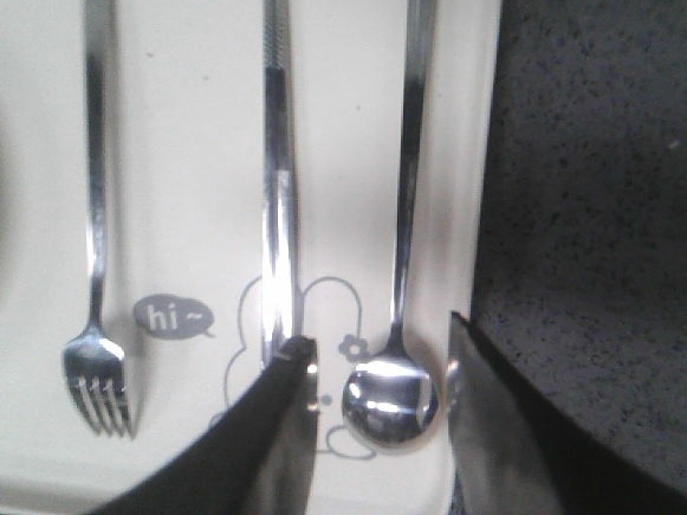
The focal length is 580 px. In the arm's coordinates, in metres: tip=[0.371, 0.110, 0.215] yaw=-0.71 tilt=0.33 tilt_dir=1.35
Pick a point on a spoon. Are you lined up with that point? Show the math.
Spoon: pixel (390, 397)
Spot straight below the gripper: (429, 285)
Error right in the picture ≈ -0.015 m
Error up in the picture ≈ -0.041 m
Picture right, in the arm's axes = (cos(yaw), sin(yaw)) = (cos(-0.71), sin(-0.71)) = (0.758, -0.652)
Picture up, in the arm's axes = (-sin(yaw), cos(yaw)) = (0.652, 0.758)
Move = error right × picture right + error up × picture up = -0.015 × (0.758, -0.652) + (-0.041) × (0.652, 0.758) = (-0.038, -0.021) m
Goal = tip + move = (0.371, 0.110) + (-0.038, -0.021) = (0.333, 0.089) m
Distance to move = √((-0.038)² + (-0.021)²) = 0.043 m
Lined up (within 0.02 m)? 0.043 ≥ 0.02, so no
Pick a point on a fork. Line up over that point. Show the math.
Fork: pixel (92, 360)
Spot straight below the gripper: (429, 285)
Error right in the picture ≈ -0.121 m
Error up in the picture ≈ -0.023 m
Picture right, in the arm's axes = (cos(yaw), sin(yaw)) = (cos(-0.71), sin(-0.71)) = (0.758, -0.652)
Picture up, in the arm's axes = (-sin(yaw), cos(yaw)) = (0.652, 0.758)
Move = error right × picture right + error up × picture up = -0.121 × (0.758, -0.652) + (-0.023) × (0.652, 0.758) = (-0.107, 0.061) m
Goal = tip + move = (0.371, 0.110) + (-0.107, 0.061) = (0.264, 0.171) m
Distance to move = √((-0.107)² + 0.061²) = 0.123 m
Lined up to begin with (within 0.02 m)? 0.123 ≥ 0.02, so no
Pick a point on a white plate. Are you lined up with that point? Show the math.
White plate: pixel (187, 148)
Spot straight below the gripper: (429, 285)
Error right in the picture ≈ -0.088 m
Error up in the picture ≈ 0.052 m
Picture right, in the arm's axes = (cos(yaw), sin(yaw)) = (cos(-0.71), sin(-0.71)) = (0.758, -0.652)
Picture up, in the arm's axes = (-sin(yaw), cos(yaw)) = (0.652, 0.758)
Move = error right × picture right + error up × picture up = -0.088 × (0.758, -0.652) + 0.052 × (0.652, 0.758) = (-0.033, 0.097) m
Goal = tip + move = (0.371, 0.110) + (-0.033, 0.097) = (0.338, 0.207) m
Distance to move = √((-0.033)² + 0.097²) = 0.102 m
Lined up (within 0.02 m)? 0.102 ≥ 0.02, so no
